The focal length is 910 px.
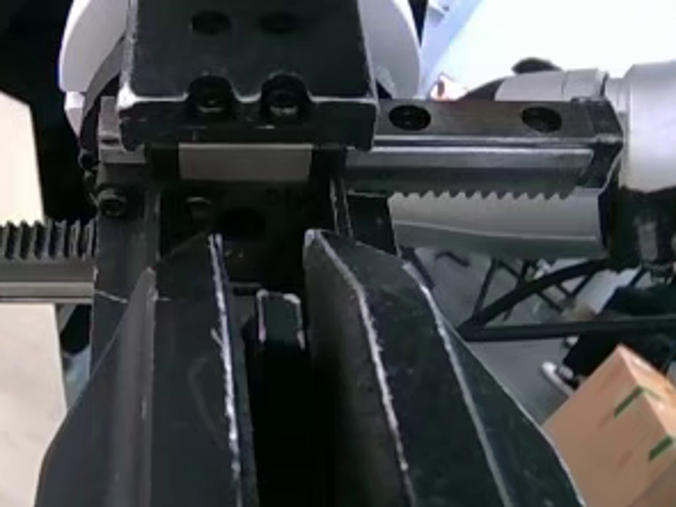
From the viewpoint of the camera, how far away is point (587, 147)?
0.460 feet

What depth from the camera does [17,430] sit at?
34.8 centimetres

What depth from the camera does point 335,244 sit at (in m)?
0.088

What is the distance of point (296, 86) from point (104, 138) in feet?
0.100

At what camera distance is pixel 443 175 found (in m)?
0.139

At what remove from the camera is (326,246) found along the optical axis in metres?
0.086

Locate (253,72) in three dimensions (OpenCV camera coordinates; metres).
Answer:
(-0.011, -0.024, 0.118)

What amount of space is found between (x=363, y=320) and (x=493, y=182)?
0.236 feet

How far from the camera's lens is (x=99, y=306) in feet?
0.395

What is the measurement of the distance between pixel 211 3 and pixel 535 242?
218 mm

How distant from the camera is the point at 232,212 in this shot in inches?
5.12

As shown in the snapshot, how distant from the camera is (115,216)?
0.127 metres

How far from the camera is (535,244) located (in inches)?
12.69

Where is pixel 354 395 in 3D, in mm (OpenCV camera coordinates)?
(1, 11, 69)

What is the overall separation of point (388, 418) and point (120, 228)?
2.83 inches

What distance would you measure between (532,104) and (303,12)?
4.1 centimetres

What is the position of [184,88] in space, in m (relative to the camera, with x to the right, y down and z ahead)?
(-0.020, -0.021, 0.115)

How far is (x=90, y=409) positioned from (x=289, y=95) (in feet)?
0.202
